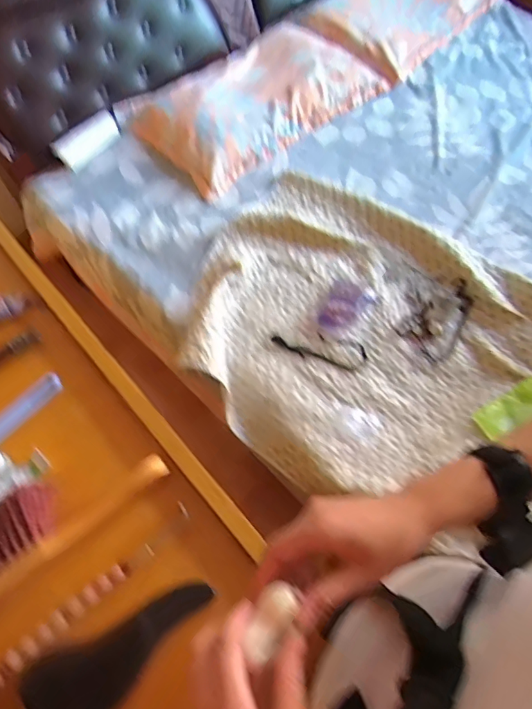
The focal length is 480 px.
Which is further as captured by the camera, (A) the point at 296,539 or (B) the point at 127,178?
(B) the point at 127,178

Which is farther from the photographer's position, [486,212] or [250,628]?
[486,212]

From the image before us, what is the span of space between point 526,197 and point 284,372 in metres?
0.84

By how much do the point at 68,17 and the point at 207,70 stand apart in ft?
1.20

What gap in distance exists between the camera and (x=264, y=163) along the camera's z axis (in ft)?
4.22

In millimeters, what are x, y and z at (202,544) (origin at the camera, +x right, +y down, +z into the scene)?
(-67, 201, 500)

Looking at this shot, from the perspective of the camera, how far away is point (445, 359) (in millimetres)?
1064

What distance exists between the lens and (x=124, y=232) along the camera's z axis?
47.56 inches

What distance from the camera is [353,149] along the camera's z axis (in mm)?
1280

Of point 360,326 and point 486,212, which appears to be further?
point 486,212

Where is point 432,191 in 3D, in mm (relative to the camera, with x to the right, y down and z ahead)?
(446, -438, 1272)

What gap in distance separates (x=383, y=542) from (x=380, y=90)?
1381mm

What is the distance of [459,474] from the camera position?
1.288 ft

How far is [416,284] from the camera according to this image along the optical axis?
1.15 meters

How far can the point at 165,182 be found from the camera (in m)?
1.28

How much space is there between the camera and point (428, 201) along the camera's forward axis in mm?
1244

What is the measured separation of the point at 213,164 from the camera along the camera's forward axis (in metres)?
1.23

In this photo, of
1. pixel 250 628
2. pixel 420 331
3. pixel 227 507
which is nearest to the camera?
pixel 250 628

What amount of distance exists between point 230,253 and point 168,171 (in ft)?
1.08

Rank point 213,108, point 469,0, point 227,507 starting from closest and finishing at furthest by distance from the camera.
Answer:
point 227,507 < point 213,108 < point 469,0

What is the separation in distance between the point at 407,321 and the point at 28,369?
804 millimetres

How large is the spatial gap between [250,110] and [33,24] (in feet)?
1.84

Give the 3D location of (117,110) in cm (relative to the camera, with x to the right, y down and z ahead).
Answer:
(-41.6, -68.2, 132.8)
